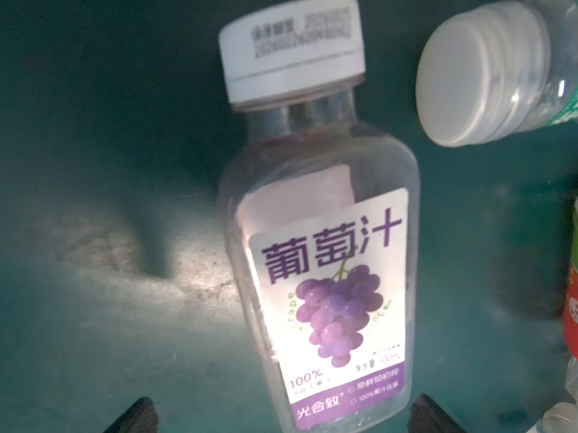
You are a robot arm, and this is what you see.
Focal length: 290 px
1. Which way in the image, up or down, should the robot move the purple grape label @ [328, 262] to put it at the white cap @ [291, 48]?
up
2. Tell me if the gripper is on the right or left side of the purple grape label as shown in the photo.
left
